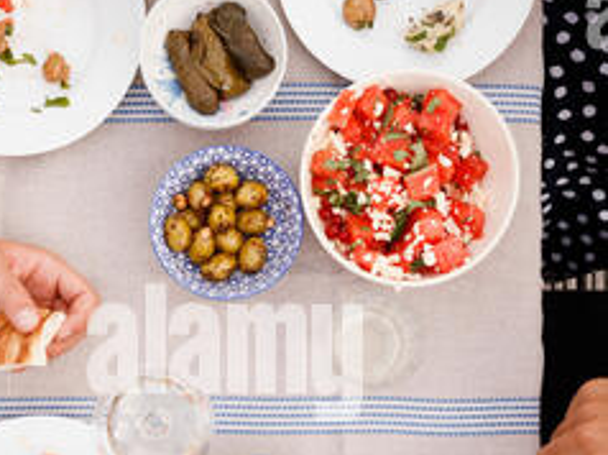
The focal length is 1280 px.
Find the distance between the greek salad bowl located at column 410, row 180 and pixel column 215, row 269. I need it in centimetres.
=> roughly 20.7 cm
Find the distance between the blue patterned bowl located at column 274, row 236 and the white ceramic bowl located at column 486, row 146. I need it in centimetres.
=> roughly 22.4 cm
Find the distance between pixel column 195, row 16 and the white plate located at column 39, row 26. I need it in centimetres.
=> roughly 16.2 cm
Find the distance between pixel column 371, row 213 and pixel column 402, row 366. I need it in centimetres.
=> roughly 16.2 cm
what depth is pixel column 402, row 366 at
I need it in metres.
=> The depth is 1.296 m.
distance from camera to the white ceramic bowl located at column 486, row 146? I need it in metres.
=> Depth: 1.249 m.
